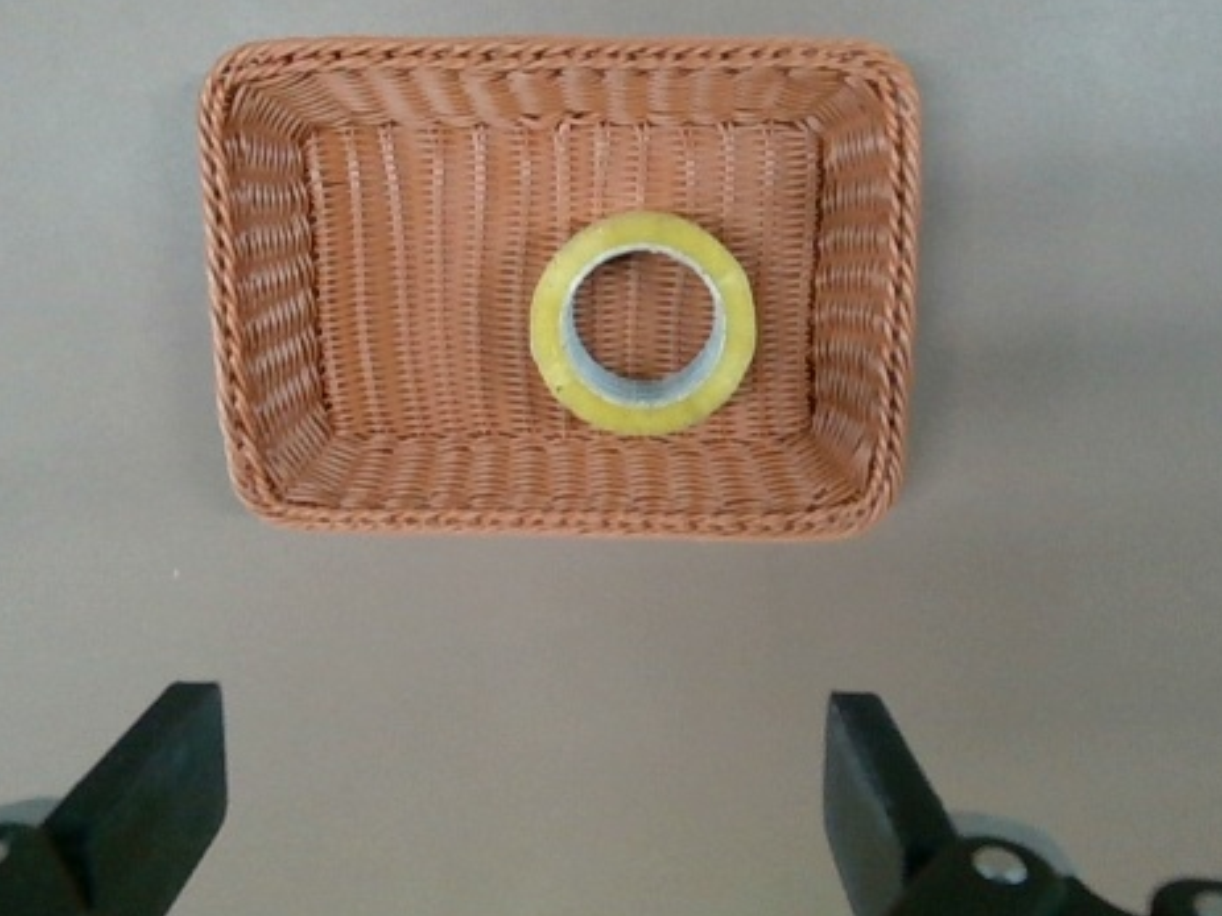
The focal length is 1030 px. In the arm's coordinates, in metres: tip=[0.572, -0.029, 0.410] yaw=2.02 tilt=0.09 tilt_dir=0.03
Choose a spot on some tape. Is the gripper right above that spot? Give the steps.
Tape: at (626, 405)
Spot straight below the gripper: (599, 353)
Offset right in the image ~ 0.015 m
Offset up in the image ~ -0.018 m
Image right, in the arm's axes = (cos(yaw), sin(yaw)) = (cos(2.02), sin(2.02)) = (-0.434, 0.901)
Image up, in the arm's axes = (-sin(yaw), cos(yaw)) = (-0.901, -0.434)
Move = offset right * image right + offset up * image up = 0.015 * (-0.434, 0.901) + (-0.018) * (-0.901, -0.434) = (0.010, 0.021) m
Goal = tip + move = (0.572, -0.029) + (0.010, 0.021) = (0.582, -0.008) m
Length of the move = sqrt(0.010**2 + 0.021**2) = 0.023 m
Lined up (within 0.02 m)? 0.023 >= 0.02, so no
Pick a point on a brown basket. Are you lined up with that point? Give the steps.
Brown basket: at (391, 186)
Spot straight below the gripper: (599, 353)
Offset right in the image ~ -0.110 m
Offset up in the image ~ 0.093 m
Image right, in the arm's axes = (cos(yaw), sin(yaw)) = (cos(2.02), sin(2.02)) = (-0.434, 0.901)
Image up, in the arm's axes = (-sin(yaw), cos(yaw)) = (-0.901, -0.434)
Move = offset right * image right + offset up * image up = -0.110 * (-0.434, 0.901) + 0.093 * (-0.901, -0.434) = (-0.036, -0.139) m
Goal = tip + move = (0.572, -0.029) + (-0.036, -0.139) = (0.536, -0.168) m
Length of the move = sqrt((-0.036)**2 + (-0.139)**2) = 0.144 m
Lined up (within 0.02 m)? 0.144 >= 0.02, so no
